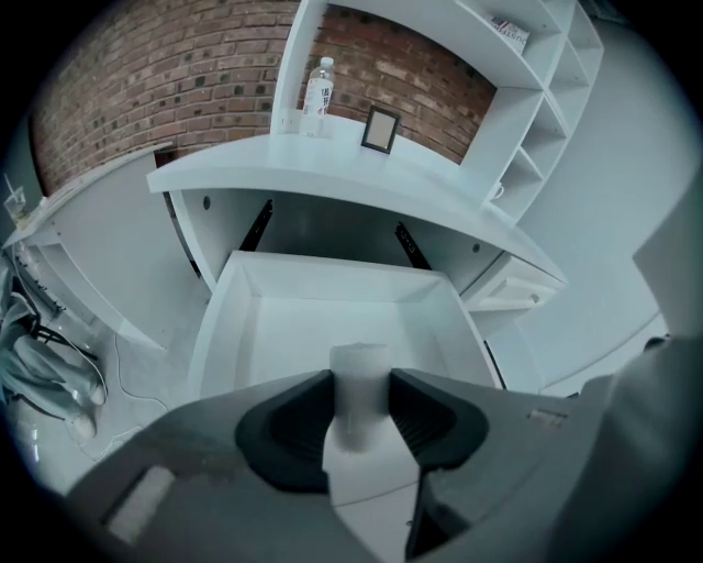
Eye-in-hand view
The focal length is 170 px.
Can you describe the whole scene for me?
A white desk with shelves above it stands against a brick wall, and its wide drawer is pulled open. A bottle and a small dark frame sit on the desktop, while a gripper in front holds a pale object. Off to the left there is another white piece of furniture, and part of a seated person is visible at the edge.

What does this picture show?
A gripper holds a pale, roughly cylindrical object over an open, empty-looking white drawer in a desk that stands against a brick wall.

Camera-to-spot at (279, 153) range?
4.9 inches

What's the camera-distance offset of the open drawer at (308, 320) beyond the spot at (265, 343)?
1.6 inches

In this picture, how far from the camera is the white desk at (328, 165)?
4.6 inches

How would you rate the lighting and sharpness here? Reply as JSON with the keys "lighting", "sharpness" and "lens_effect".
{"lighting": "fairly even, with a cool tint", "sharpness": "a bit soft", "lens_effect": "strong fisheye curve with dark corners"}

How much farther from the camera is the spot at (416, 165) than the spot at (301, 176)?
14.4 inches

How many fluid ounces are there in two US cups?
16 fluid ounces

